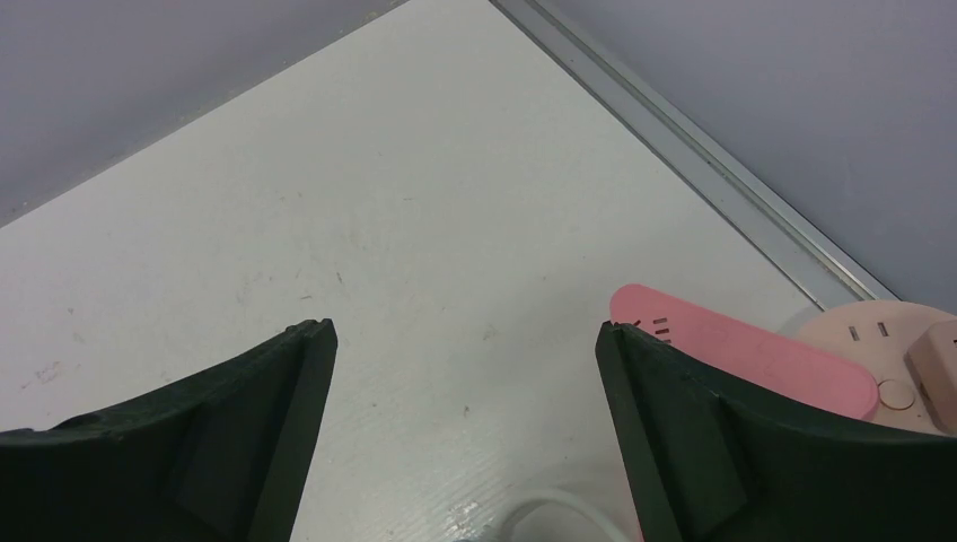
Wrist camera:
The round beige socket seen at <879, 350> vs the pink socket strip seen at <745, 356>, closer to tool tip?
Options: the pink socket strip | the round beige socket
the pink socket strip

